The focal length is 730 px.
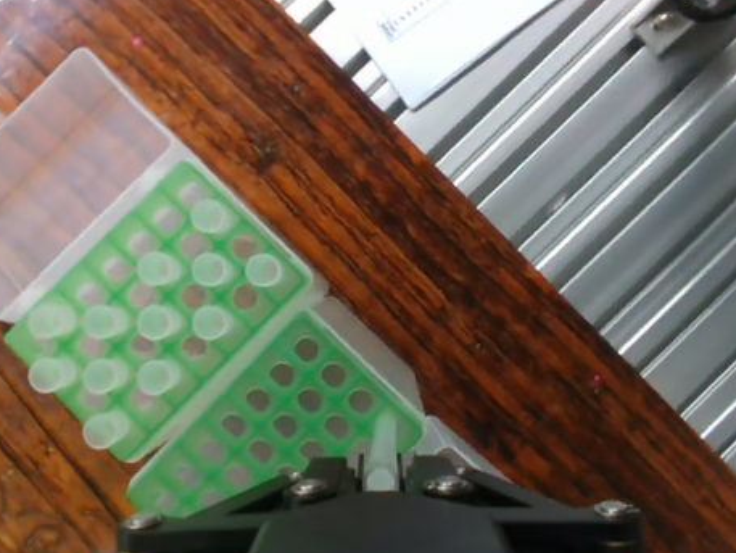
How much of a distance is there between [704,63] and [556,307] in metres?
0.19

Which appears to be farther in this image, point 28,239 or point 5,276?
point 28,239

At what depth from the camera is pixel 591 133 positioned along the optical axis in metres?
0.48

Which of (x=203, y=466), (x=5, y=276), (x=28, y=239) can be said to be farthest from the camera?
(x=28, y=239)

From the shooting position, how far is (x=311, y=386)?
0.34 metres

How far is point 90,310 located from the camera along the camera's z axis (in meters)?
0.34

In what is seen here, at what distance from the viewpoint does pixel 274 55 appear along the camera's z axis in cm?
47.7

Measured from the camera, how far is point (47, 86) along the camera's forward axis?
1.267 feet

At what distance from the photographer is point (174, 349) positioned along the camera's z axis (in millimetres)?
340

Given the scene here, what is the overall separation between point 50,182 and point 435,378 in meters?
0.27

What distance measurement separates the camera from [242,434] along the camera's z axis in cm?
33.6

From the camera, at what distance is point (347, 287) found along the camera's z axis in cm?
47.8

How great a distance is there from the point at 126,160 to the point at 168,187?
0.449ft

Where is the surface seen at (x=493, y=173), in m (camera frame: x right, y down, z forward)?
(0.083, -0.068, 0.480)

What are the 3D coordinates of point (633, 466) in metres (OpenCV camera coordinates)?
(0.176, 0.126, 0.479)

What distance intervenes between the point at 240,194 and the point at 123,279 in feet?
0.49

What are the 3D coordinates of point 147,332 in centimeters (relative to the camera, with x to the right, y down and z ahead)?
(-10.0, 2.5, 33.4)

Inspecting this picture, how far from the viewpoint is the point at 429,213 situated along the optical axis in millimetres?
478

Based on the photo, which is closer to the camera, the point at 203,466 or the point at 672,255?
the point at 203,466

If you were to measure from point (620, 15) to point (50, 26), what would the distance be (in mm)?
372

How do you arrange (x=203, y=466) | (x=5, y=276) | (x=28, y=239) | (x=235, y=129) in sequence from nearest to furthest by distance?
(x=203, y=466) → (x=5, y=276) → (x=28, y=239) → (x=235, y=129)

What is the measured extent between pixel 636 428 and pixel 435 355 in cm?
14.2

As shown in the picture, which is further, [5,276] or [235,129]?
[235,129]
